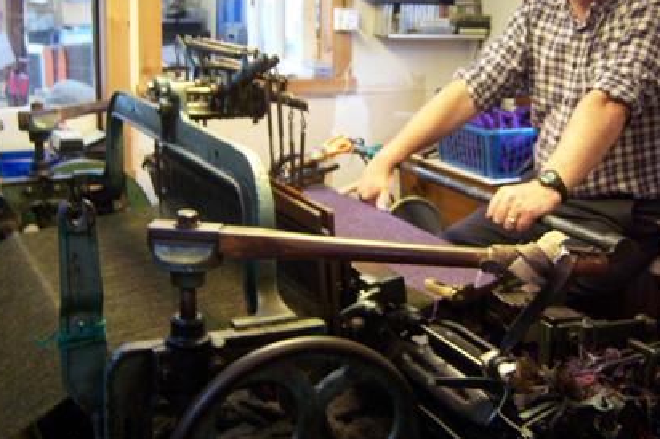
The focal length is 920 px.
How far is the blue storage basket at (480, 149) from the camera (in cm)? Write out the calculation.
Opposite edges: (437, 148), (532, 154)
Physical size ~ 38.7 cm
Size in the image = sqrt((532 - 437)**2 + (154 - 148)**2) = 95 px
Depth = focal length * physical size / size in the image = 920 * 38.7 / 95 = 374.8 cm
